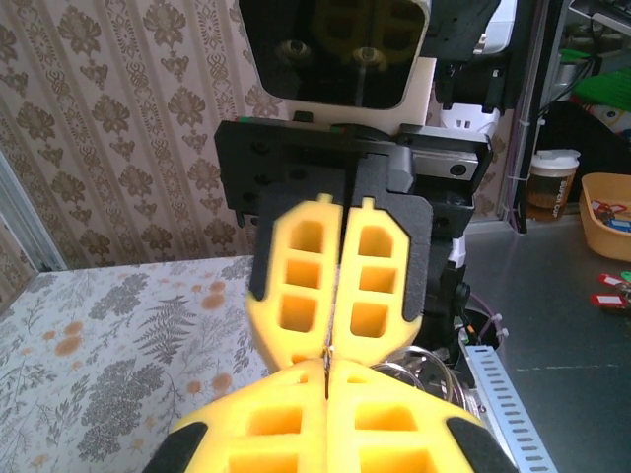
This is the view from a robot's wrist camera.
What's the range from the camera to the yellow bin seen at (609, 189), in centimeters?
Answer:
81.2 cm
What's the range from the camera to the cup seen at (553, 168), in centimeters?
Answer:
73.9 cm
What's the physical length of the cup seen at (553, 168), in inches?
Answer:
5.7 in
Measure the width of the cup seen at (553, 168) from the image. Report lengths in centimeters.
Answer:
8.0 cm
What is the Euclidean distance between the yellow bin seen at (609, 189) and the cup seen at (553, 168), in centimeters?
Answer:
18.4 cm
